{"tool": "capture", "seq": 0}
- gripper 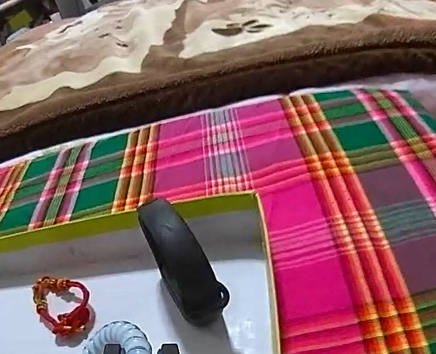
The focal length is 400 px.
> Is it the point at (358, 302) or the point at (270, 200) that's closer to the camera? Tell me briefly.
The point at (358, 302), by the look of it.
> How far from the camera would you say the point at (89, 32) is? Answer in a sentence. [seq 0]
The camera is 116.1 centimetres from the point at (89, 32).
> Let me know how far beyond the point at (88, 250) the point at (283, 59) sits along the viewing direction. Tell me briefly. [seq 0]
24.1 centimetres farther.
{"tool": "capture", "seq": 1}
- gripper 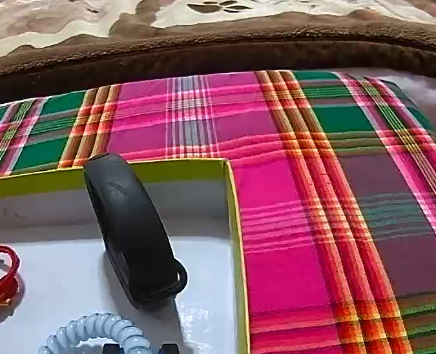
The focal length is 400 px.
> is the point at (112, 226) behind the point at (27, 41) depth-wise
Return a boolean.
False
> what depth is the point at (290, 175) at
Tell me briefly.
Roughly 21.8 centimetres from the viewpoint.
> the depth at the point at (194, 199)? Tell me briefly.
Close to 18.6 centimetres.
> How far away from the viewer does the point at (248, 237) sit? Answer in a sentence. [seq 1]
The point at (248, 237) sits about 18.4 centimetres away.
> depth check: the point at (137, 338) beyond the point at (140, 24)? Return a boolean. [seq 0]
False
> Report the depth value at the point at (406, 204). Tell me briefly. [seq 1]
19.6 centimetres or so.
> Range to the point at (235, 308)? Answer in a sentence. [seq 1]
Its depth is about 15.2 centimetres.
